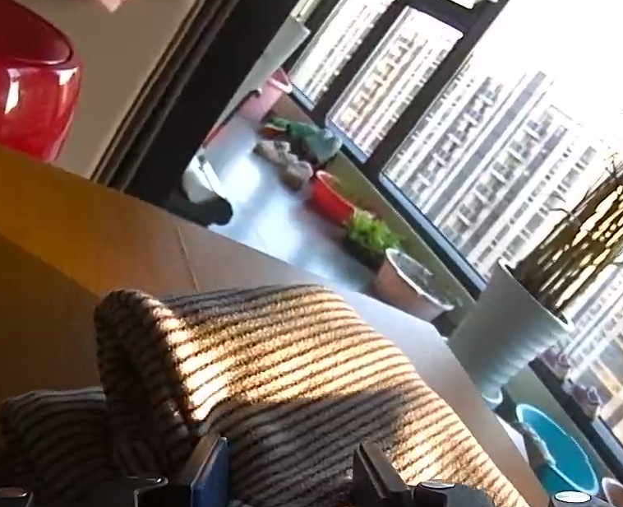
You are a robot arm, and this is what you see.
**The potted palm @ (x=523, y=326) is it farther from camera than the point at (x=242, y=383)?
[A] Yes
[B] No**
[A] Yes

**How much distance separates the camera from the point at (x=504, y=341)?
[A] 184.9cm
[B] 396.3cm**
[A] 184.9cm

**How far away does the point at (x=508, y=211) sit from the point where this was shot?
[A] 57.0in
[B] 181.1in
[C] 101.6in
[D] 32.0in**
[C] 101.6in

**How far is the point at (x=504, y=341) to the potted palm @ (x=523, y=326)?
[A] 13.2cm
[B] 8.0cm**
[B] 8.0cm

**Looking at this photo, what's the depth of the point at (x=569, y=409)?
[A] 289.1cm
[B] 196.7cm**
[B] 196.7cm

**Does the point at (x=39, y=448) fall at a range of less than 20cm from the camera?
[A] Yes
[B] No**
[A] Yes

